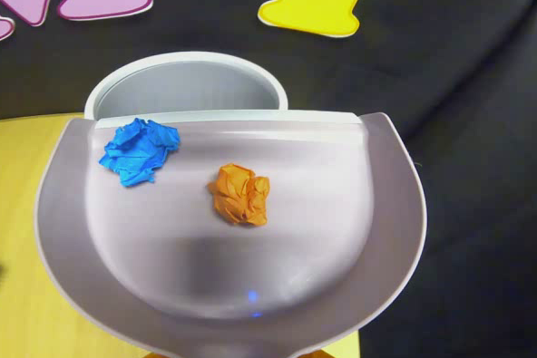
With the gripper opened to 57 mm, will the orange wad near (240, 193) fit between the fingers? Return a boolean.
true
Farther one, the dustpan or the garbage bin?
the garbage bin
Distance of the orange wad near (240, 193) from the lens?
about 165 mm
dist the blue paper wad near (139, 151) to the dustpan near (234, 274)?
about 102 mm
